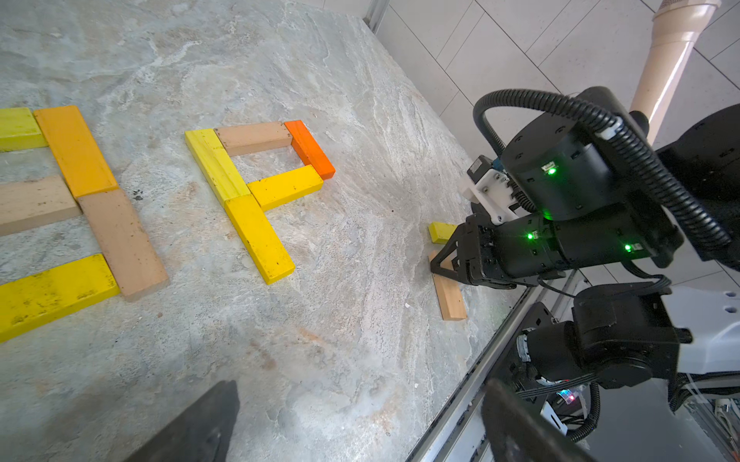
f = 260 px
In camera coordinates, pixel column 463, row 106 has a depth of 63.3 centimetres.
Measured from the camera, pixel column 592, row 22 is 45.0 centimetres away.
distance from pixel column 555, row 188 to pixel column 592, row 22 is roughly 49.8 centimetres
